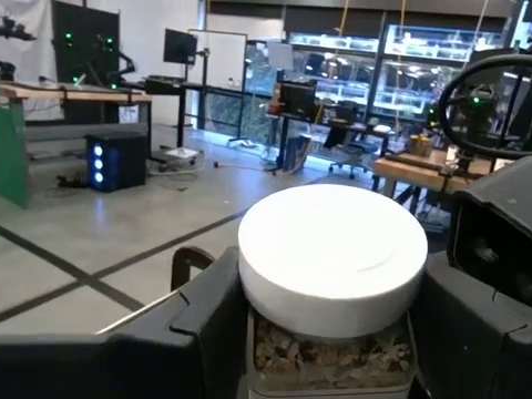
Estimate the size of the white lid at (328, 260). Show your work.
Actual span: about 4.1 cm
Edges: (241, 246), (418, 275)
Apparent span = sqrt((418 - 241)^2 + (275 - 246)^2) = 179 px
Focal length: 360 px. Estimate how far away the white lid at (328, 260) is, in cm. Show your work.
Depth = focal length * actual span / apparent span = 360 * 4.1 / 179 = 8.2 cm
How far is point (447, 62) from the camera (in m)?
3.80
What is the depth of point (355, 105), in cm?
410.1
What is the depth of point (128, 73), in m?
3.79
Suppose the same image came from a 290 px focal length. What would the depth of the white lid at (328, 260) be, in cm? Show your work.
Depth = focal length * actual span / apparent span = 290 * 4.1 / 179 = 6.6 cm
